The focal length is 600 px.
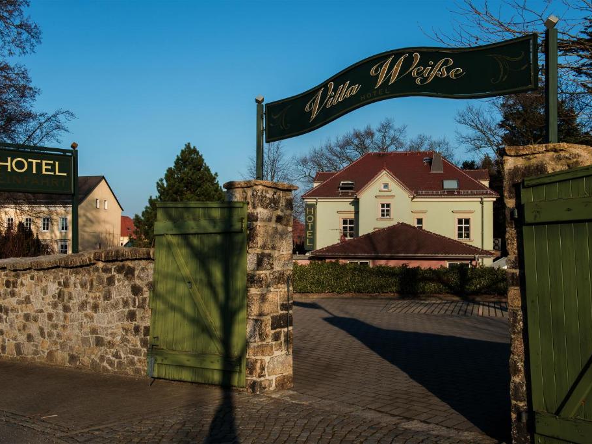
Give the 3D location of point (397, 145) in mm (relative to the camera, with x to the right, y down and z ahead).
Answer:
(9585, -7188, 56849)

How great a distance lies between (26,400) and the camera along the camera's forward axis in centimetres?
791

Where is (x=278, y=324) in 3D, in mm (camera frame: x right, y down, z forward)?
(-230, 1341, 7911)

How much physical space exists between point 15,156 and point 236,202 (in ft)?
17.9

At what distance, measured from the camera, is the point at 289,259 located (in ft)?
27.3

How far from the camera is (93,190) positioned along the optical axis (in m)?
61.0

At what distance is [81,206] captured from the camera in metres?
58.8

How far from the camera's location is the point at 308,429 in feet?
19.7

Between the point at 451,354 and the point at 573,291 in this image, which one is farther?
the point at 451,354

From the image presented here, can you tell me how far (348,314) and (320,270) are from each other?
8.45 m

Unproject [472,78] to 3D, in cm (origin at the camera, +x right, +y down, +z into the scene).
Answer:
(190, -155, 648)

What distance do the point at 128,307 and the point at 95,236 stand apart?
54.9 m

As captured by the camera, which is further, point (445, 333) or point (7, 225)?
point (7, 225)

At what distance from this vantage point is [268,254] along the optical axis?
26.0ft

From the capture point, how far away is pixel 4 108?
76.2ft

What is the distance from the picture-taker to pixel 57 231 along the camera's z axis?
5731cm

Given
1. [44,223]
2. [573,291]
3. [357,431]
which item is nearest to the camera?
[573,291]

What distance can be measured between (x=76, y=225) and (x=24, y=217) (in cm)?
1409

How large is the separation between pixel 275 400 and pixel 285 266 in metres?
1.80

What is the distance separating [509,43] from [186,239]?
4.72m

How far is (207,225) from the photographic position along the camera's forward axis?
803cm

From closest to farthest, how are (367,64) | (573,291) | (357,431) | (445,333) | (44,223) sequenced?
(573,291) < (357,431) < (367,64) < (445,333) < (44,223)

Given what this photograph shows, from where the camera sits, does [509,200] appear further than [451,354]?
No
